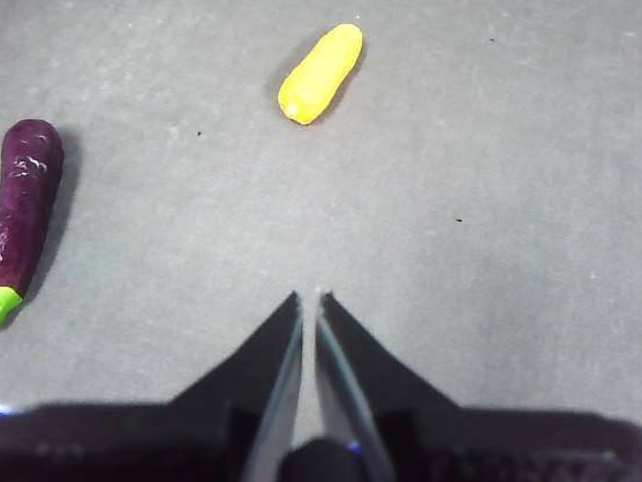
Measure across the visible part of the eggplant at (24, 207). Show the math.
Actual size ≈ 15.0 cm
Endpoints: (7, 313), (38, 120)
Size in the image = √((38 - 7)² + (313 - 120)²) = 195 px
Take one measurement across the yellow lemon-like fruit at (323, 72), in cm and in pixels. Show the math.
Actual size ≈ 4.1 cm
Endpoints: (304, 59), (340, 84)
Size in the image = √((340 - 304)² + (84 - 59)²) = 44 px
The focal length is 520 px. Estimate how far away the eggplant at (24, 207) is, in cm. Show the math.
Depth = focal length · actual size / size in the image = 520 · 15.0 / 195 = 40.0 cm
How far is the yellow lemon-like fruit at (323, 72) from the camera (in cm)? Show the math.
Depth = focal length · actual size / size in the image = 520 · 4.1 / 44 = 48.5 cm
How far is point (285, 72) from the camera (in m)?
0.523
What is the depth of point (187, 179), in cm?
44.9
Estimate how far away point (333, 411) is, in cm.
10.1
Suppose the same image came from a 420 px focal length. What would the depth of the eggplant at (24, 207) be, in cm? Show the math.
Depth = focal length · actual size / size in the image = 420 · 15.0 / 195 = 32.3 cm
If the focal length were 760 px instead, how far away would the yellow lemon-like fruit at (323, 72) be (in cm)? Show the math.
Depth = focal length · actual size / size in the image = 760 · 4.1 / 44 = 70.8 cm
